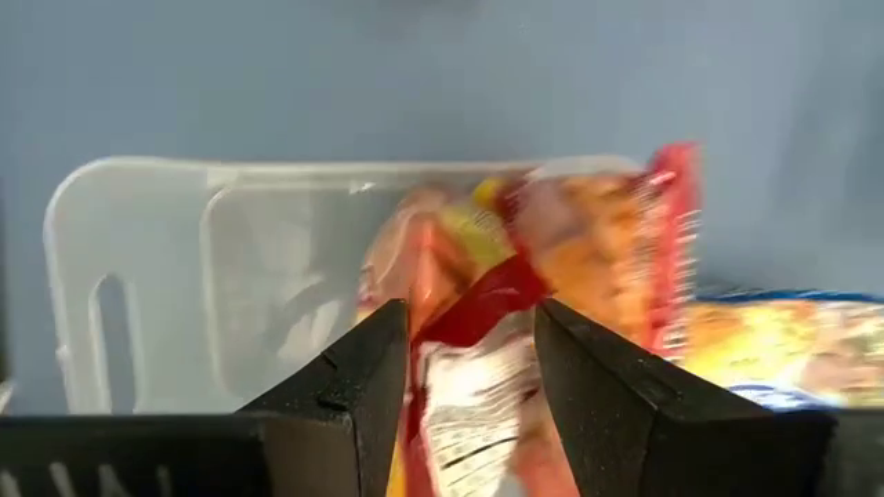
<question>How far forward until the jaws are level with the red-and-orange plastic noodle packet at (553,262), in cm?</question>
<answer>roughly 3.2 centimeters</answer>
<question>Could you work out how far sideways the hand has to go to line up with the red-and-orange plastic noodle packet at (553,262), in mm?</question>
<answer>right 25 millimeters</answer>
